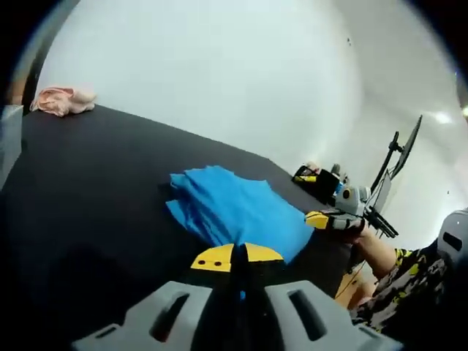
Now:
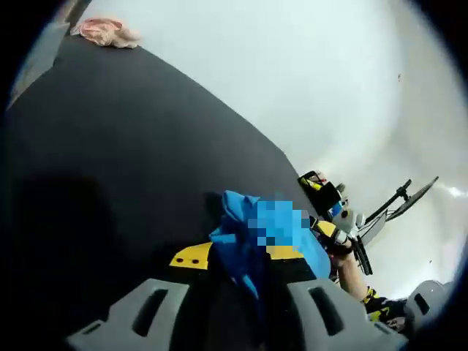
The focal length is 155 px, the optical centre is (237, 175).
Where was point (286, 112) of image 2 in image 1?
[257, 120]
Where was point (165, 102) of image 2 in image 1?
[135, 155]
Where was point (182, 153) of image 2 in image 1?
[166, 202]
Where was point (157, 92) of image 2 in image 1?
[125, 147]
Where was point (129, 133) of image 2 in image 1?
[108, 200]
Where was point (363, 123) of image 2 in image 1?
[332, 100]
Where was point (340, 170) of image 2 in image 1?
[328, 153]
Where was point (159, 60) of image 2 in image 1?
[120, 112]
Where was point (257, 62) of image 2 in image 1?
[212, 82]
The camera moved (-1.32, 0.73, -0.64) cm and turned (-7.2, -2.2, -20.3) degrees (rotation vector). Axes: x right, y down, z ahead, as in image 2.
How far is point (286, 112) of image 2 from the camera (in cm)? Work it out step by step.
Match in image 1: (257, 120)
Lens distortion: too large to triangulate
Depth ≈ 72.8 cm
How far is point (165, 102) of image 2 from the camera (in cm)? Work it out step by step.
Match in image 1: (135, 155)
Lens distortion: too large to triangulate
Depth ≈ 22.1 cm
